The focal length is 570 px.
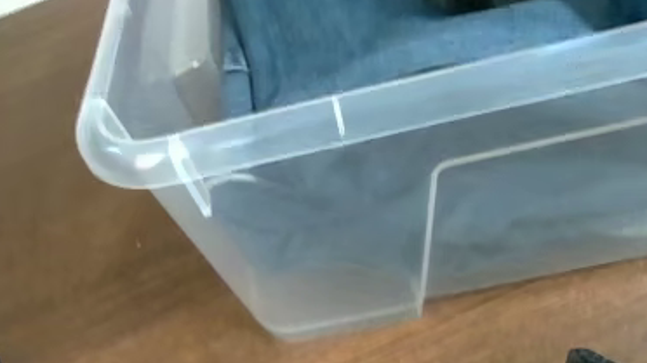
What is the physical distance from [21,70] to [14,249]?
0.683 ft

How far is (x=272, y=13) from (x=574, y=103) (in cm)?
14.3

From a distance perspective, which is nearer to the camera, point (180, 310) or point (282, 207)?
point (282, 207)

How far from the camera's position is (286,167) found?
0.158 meters

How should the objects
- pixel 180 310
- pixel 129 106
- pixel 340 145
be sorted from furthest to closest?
pixel 180 310
pixel 129 106
pixel 340 145

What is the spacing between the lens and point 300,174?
0.534 feet

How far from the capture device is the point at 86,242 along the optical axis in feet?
1.025

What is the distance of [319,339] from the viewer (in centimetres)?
24.7

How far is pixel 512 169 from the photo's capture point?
17.8 centimetres

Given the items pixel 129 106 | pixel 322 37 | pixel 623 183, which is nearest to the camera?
pixel 129 106

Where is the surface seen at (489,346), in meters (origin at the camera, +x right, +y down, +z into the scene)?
(0.067, 0.067, 0.232)

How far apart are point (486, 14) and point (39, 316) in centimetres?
25.6

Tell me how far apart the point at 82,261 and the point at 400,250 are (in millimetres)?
188

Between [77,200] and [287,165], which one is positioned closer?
[287,165]

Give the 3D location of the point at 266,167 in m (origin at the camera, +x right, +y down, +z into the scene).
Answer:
(-0.016, -0.004, 0.157)

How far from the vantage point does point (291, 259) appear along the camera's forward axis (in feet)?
0.660

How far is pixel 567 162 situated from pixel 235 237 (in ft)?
0.352

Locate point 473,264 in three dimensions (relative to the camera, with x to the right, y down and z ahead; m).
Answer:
(0.060, 0.033, 0.229)

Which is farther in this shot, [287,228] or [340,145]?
[287,228]

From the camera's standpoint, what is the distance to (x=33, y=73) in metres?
0.453

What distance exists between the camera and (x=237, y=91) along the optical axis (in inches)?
9.25

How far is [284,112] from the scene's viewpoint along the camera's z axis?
14.1cm

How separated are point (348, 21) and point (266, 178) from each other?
117 mm
